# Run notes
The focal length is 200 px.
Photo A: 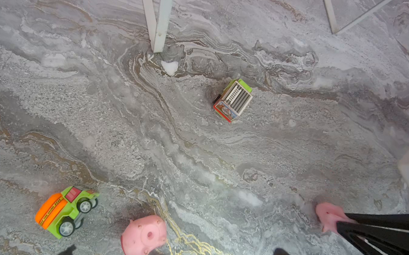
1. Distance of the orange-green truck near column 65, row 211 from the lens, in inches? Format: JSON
{"value_in": 6.3}
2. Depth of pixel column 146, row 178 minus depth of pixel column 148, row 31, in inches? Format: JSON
{"value_in": -1.4}
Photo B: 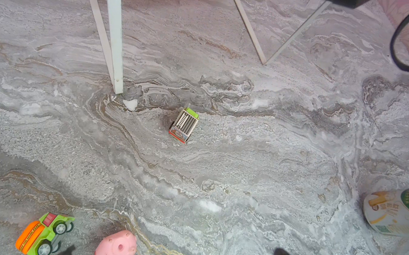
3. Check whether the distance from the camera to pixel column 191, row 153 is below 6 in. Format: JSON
{"value": false}
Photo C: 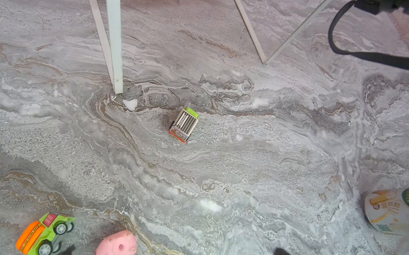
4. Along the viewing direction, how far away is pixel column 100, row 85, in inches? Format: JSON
{"value_in": 11.2}
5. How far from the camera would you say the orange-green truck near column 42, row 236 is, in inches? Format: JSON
{"value_in": 7.0}
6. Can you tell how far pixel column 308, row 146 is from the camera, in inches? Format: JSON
{"value_in": 15.4}
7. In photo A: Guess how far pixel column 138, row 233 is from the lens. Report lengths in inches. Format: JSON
{"value_in": 7.0}
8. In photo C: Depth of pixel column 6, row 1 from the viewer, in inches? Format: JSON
{"value_in": 10.8}
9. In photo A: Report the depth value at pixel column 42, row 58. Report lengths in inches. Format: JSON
{"value_in": 8.0}
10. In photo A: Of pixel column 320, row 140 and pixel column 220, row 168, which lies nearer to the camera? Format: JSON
{"value": "pixel column 220, row 168"}
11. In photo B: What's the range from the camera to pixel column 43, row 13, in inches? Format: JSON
{"value_in": 11.4}
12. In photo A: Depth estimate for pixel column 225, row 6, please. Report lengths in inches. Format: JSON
{"value_in": 11.8}
